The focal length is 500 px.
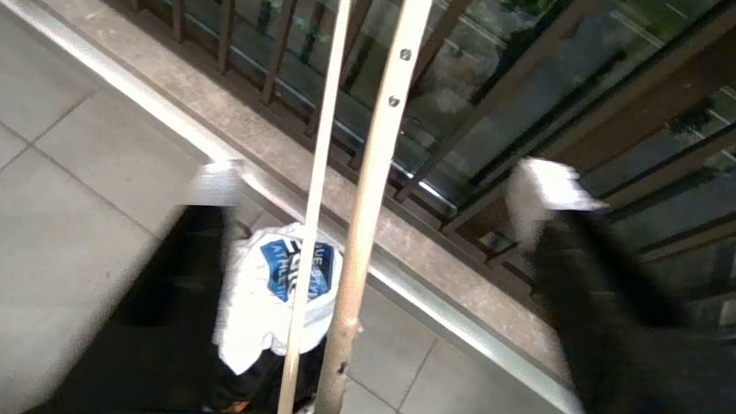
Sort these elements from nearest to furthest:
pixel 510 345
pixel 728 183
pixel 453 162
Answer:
1. pixel 728 183
2. pixel 453 162
3. pixel 510 345

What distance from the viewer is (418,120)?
973 mm

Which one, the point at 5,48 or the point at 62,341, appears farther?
the point at 5,48

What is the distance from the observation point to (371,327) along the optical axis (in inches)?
54.26

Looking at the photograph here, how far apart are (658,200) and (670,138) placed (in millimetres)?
126

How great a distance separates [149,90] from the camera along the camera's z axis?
1.306 meters

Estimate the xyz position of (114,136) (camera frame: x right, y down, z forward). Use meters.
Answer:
(-0.709, -0.197, 1.360)

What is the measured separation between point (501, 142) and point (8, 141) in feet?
4.104

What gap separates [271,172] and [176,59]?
1.192ft

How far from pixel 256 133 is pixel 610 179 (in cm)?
75.6

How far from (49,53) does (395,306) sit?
122.8 centimetres

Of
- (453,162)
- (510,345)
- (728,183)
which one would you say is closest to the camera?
(728,183)

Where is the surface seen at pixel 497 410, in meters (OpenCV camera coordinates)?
(0.348, 0.551, 1.400)

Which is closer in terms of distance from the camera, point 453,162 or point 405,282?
point 453,162

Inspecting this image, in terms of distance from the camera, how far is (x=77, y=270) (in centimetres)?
122.0

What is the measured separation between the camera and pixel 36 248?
3.973ft

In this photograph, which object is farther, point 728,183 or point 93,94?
point 93,94

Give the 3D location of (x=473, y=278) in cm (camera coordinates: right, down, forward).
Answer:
(24.5, 16.8, 120.8)

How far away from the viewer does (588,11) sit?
620 mm

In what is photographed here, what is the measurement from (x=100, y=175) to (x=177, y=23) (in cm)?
49.3

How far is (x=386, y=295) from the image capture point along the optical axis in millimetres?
1413

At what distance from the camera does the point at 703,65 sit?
0.602 metres

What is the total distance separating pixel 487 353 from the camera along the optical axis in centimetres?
136.0
